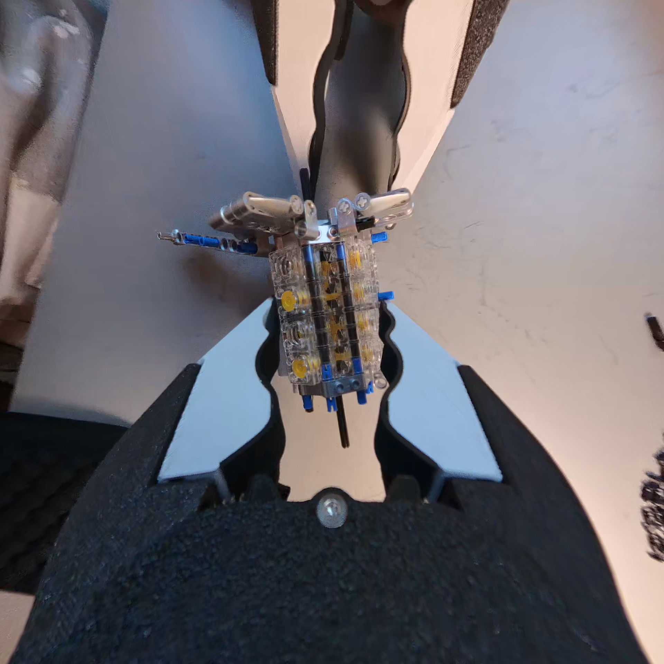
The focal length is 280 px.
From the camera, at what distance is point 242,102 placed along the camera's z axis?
191mm

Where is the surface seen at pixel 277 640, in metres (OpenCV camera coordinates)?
(-0.007, 0.042, 0.038)

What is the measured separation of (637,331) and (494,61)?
0.202 metres

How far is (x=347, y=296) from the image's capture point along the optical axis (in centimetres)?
13.8

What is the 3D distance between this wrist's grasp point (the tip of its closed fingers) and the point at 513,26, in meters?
0.217

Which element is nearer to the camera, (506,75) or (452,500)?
(452,500)

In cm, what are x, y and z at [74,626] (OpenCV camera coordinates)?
(-3.8, 4.4, 4.1)

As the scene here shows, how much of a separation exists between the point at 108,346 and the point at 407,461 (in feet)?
0.761

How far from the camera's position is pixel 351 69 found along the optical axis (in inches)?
7.32

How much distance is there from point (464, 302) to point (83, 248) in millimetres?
276

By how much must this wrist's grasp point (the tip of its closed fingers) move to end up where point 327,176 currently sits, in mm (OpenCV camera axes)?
(-3, -92, 39)

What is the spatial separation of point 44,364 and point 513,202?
0.356 meters

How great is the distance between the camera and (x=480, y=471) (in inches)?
2.46

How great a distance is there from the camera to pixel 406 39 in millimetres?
113

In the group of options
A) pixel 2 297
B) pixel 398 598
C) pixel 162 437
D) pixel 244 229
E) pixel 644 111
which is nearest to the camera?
pixel 398 598

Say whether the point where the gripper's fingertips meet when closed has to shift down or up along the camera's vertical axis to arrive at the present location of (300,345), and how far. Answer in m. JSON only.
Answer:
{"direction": "down", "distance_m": 0.021}

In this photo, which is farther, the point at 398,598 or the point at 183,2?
the point at 183,2

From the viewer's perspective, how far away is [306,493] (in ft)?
0.676

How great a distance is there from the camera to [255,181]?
0.194m

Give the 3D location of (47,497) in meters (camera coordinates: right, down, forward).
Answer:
(-0.198, 0.115, 0.194)

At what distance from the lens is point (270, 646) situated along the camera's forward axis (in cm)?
3.8

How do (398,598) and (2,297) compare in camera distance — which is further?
(2,297)

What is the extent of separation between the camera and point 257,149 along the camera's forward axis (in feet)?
0.633

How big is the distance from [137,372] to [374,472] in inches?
7.45

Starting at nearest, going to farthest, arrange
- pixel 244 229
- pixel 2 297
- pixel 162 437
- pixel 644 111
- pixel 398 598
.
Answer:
pixel 398 598 < pixel 162 437 < pixel 244 229 < pixel 644 111 < pixel 2 297

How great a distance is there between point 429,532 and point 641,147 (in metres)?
0.271

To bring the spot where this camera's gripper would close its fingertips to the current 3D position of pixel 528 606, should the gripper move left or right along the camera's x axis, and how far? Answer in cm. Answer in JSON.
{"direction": "right", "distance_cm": 2.9}
